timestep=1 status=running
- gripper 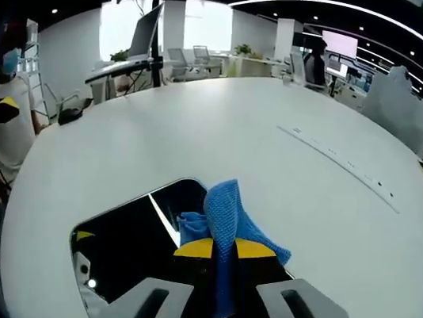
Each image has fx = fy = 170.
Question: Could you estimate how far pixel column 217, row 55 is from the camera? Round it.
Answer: about 3.8 m

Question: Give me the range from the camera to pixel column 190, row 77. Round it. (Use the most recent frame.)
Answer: about 2.9 m

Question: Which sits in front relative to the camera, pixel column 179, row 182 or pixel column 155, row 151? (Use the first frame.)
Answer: pixel column 179, row 182

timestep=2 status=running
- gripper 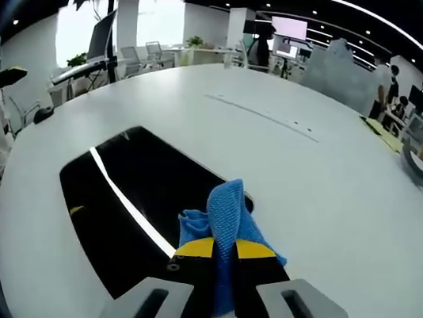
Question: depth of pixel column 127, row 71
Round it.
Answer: about 2.3 m

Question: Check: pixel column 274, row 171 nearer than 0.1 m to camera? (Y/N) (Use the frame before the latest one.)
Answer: N

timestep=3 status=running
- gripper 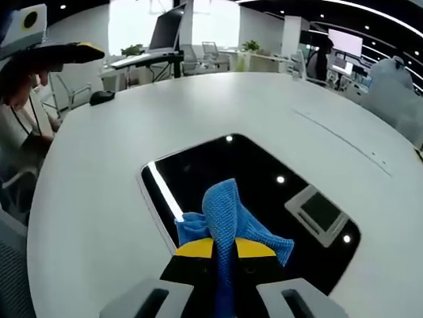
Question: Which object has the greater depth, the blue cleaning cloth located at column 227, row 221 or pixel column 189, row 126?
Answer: pixel column 189, row 126

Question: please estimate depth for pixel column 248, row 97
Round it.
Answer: about 0.4 m

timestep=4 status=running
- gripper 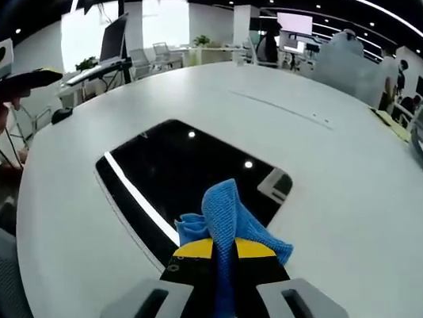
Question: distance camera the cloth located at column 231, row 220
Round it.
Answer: about 0.1 m

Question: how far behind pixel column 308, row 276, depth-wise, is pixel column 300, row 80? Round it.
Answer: about 0.6 m

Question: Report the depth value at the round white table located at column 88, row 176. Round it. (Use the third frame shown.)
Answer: about 0.2 m

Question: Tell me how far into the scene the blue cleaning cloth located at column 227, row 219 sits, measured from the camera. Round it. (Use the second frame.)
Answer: about 0.1 m

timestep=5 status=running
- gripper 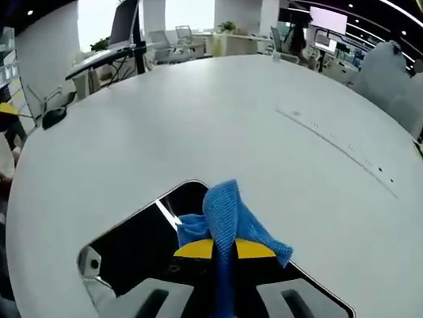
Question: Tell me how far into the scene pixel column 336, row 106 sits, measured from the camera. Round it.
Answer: about 0.3 m

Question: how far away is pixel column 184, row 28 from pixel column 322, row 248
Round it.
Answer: about 4.3 m

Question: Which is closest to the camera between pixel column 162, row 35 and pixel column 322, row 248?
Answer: pixel column 322, row 248

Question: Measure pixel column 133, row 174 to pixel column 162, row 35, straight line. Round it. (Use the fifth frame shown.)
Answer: about 2.9 m

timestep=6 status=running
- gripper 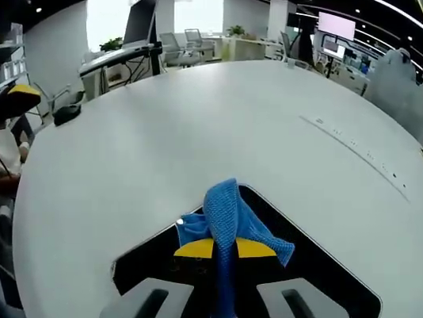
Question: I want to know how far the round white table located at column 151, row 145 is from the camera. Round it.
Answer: about 0.2 m

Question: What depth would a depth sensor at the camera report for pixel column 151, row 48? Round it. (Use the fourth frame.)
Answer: about 3.7 m

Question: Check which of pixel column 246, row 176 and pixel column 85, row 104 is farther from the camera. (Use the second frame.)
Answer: pixel column 85, row 104

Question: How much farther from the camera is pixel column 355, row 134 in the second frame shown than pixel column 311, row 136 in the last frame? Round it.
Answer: 0.1 m

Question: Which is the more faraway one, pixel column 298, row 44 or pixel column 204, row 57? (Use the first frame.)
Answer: pixel column 204, row 57

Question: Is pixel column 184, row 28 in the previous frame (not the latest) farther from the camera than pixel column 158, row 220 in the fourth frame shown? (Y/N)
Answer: Y

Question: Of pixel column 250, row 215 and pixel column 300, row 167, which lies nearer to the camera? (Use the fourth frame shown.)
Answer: pixel column 250, row 215

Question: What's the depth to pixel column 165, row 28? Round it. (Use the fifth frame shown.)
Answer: about 3.3 m

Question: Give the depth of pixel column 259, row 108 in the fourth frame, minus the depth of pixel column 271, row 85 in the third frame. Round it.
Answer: -0.2 m

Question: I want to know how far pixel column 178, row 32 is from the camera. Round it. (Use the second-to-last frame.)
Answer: about 3.0 m

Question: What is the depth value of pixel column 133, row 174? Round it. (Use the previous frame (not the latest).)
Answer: about 0.2 m

